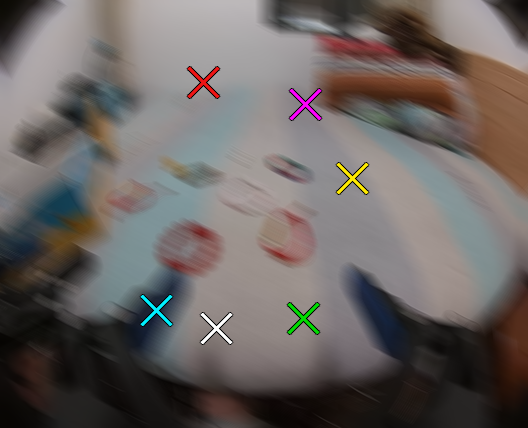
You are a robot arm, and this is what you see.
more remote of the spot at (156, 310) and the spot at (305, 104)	spot at (305, 104)
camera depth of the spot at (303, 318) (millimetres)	184
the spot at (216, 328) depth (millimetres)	174
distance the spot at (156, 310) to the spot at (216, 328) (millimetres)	122
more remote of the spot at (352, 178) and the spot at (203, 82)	spot at (203, 82)
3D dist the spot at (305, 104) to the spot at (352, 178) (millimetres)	670
